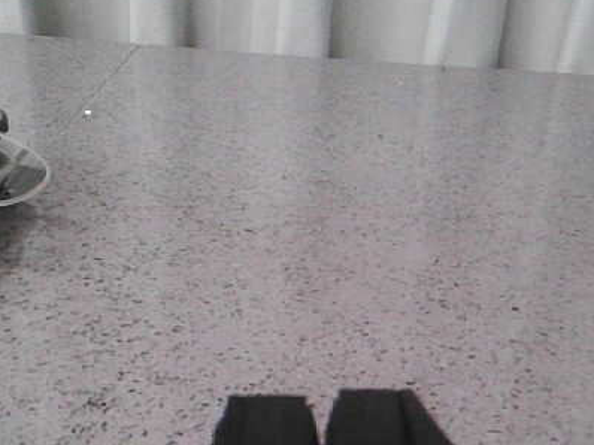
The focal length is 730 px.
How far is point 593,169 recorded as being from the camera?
1.503 feet

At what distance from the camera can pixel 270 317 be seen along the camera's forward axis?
286mm

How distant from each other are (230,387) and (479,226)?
0.591 feet

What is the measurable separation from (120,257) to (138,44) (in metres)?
0.400

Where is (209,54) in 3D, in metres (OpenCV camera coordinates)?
(-0.077, -0.148, 0.657)

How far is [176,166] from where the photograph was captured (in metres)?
0.421

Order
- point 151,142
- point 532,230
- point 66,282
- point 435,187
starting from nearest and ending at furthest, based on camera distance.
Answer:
point 66,282 < point 532,230 < point 435,187 < point 151,142

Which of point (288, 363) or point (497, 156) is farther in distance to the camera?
point (497, 156)

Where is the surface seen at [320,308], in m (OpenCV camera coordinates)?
(0.009, 0.035, 0.294)

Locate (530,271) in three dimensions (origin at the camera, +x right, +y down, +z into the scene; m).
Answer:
(0.106, 0.022, 0.333)

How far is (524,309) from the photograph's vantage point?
0.995ft

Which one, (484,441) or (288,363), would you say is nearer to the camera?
(484,441)

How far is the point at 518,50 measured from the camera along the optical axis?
70.2 centimetres

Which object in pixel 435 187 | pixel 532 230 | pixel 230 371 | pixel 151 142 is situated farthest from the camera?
pixel 151 142

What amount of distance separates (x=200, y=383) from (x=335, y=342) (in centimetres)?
5.4

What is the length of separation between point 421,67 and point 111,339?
471 mm

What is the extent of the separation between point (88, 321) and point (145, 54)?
41.1cm

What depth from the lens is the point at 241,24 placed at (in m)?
0.691

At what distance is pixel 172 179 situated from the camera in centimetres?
40.3

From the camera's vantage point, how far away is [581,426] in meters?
0.240

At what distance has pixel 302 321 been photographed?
0.284 metres

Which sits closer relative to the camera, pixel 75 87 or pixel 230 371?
pixel 230 371

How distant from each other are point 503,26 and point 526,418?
530 millimetres
